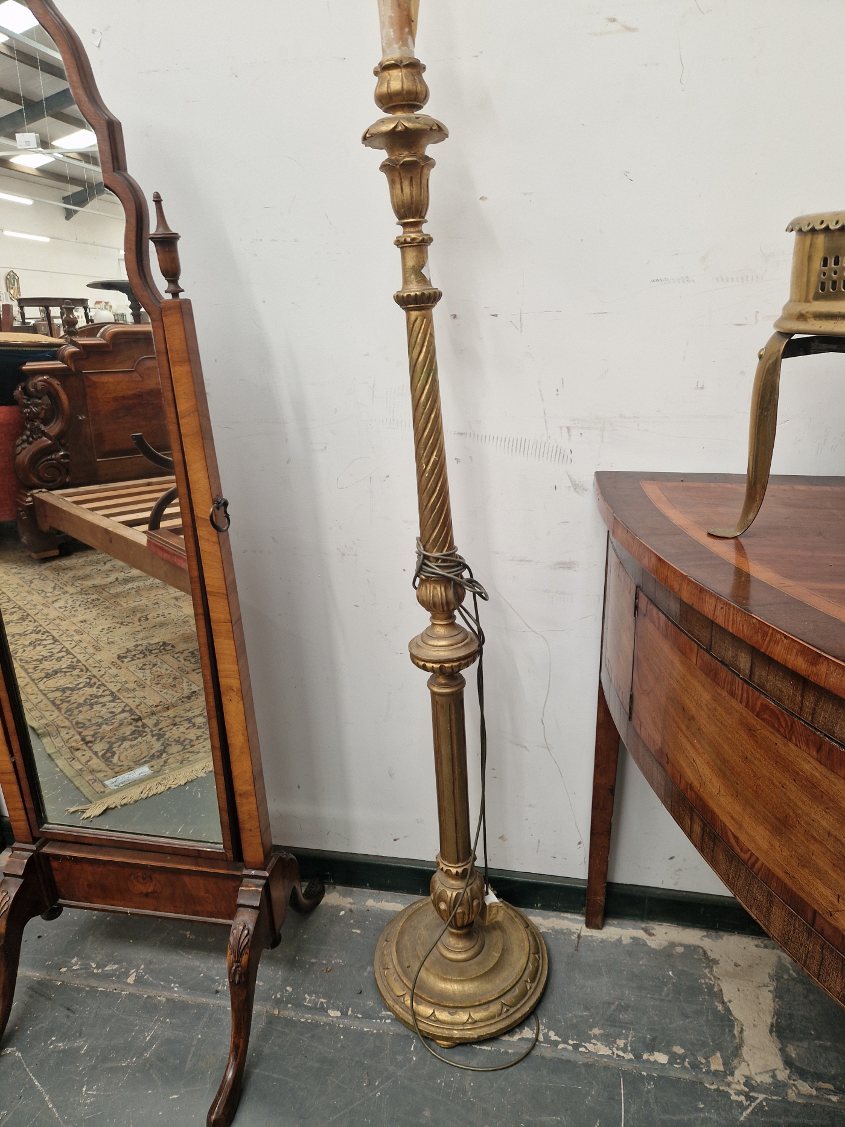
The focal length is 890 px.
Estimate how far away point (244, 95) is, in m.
1.53
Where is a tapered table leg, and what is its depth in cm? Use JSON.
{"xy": [602, 812], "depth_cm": 173.7}
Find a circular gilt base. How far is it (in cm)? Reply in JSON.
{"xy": [462, 982], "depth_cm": 165.2}
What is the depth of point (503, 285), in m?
1.54
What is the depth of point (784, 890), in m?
0.97
